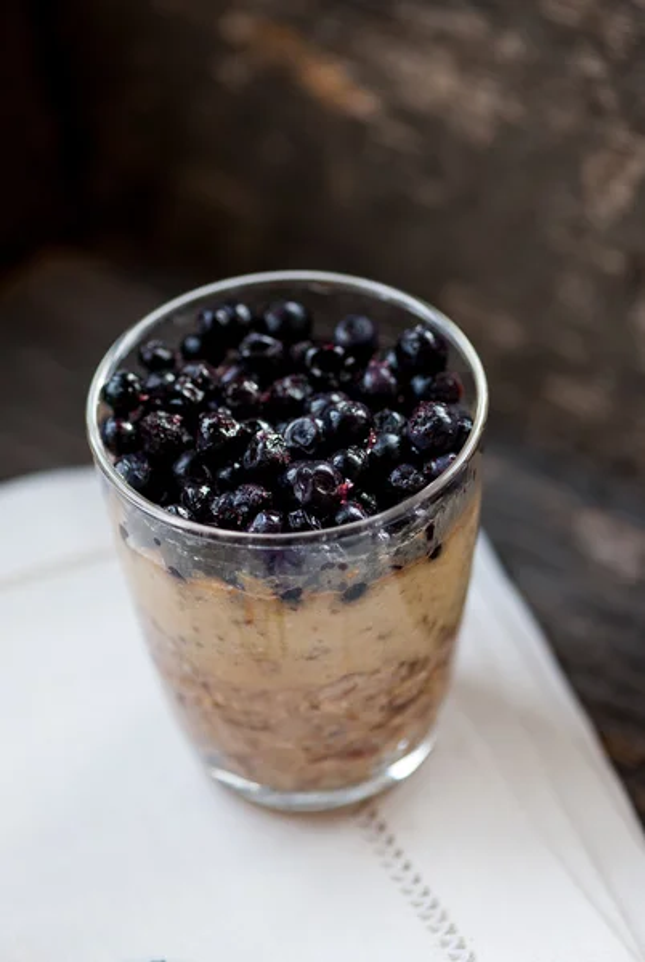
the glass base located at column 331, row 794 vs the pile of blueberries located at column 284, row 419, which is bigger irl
pile of blueberries
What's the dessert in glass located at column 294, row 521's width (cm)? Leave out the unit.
7.4
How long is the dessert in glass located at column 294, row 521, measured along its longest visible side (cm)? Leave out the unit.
11.1
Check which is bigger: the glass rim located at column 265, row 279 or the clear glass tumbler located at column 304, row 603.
clear glass tumbler
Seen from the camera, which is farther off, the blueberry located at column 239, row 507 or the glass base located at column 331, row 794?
glass base
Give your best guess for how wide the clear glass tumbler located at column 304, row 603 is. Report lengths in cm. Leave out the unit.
6.9
